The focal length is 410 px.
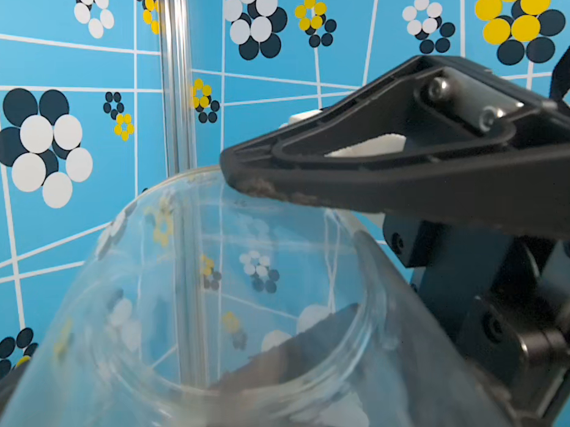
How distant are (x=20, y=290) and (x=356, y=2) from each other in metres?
0.532

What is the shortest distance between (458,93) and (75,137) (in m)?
0.490

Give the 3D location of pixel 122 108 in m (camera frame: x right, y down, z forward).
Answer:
(-0.237, -0.144, 0.559)

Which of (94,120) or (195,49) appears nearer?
(94,120)

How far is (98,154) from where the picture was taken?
52.6cm

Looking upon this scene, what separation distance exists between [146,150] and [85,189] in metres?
0.128

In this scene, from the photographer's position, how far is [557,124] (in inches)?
3.93

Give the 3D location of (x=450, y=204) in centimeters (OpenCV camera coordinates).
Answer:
(3.6, -0.3, 9.7)

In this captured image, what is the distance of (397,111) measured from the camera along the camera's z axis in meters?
0.122

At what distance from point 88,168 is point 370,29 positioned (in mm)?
414

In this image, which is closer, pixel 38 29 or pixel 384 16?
pixel 38 29

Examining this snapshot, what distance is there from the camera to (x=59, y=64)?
45.6 centimetres

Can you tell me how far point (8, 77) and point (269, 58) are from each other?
351 millimetres

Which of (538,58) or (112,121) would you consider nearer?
(538,58)

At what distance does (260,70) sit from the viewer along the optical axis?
1.990 ft

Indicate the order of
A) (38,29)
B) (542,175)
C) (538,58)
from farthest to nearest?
(538,58), (38,29), (542,175)

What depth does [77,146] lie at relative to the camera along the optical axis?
0.496 metres

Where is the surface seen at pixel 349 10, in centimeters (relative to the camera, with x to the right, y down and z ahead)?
(8.7, -26.2, 54.2)

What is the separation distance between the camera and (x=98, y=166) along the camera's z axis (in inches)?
20.91

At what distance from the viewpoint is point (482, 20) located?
1.607ft

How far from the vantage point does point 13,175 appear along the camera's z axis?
419mm

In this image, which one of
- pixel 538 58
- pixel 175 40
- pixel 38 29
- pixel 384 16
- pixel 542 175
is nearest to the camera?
pixel 542 175

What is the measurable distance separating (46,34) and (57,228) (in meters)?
0.219
